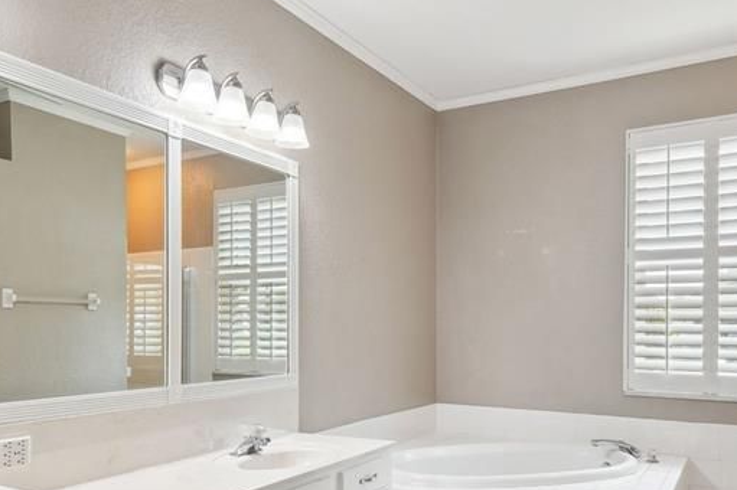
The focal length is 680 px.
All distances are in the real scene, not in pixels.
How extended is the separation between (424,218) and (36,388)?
2.85 meters

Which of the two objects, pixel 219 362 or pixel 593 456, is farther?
pixel 593 456

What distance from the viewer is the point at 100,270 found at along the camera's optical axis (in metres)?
2.22

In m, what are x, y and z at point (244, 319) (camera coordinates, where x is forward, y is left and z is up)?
(2.78, 0.51, -0.32)

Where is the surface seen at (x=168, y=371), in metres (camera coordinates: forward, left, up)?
(2.39, 0.72, -0.46)

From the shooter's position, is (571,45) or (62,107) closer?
(62,107)

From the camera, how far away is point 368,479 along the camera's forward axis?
257 cm

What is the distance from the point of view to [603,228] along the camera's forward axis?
400 cm

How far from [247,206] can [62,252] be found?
88 cm

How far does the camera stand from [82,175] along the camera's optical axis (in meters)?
2.22

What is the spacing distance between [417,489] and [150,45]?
208 centimetres

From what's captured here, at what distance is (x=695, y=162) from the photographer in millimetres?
3786

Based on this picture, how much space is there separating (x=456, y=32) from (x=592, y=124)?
1.07 m

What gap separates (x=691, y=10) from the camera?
11.1 ft

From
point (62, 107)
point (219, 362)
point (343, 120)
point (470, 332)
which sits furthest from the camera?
point (470, 332)

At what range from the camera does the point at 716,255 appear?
12.0 feet

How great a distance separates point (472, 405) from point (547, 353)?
1.95ft

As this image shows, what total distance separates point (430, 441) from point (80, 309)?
2450 millimetres

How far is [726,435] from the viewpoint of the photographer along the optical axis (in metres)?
3.53

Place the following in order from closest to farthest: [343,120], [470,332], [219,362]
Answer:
[219,362]
[343,120]
[470,332]

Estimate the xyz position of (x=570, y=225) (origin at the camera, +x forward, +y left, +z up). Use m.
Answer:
(4.11, -1.21, 0.10)

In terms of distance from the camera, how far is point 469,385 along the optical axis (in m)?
4.32

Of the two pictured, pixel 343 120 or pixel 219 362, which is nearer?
pixel 219 362
